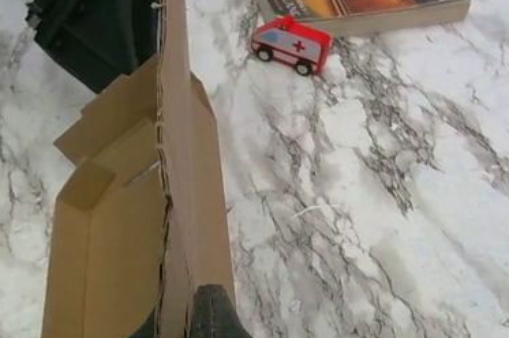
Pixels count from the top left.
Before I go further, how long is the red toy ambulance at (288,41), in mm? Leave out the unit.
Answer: 66
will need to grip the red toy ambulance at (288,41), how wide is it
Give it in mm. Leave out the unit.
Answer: 36
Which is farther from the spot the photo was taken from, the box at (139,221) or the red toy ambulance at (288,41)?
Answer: red toy ambulance
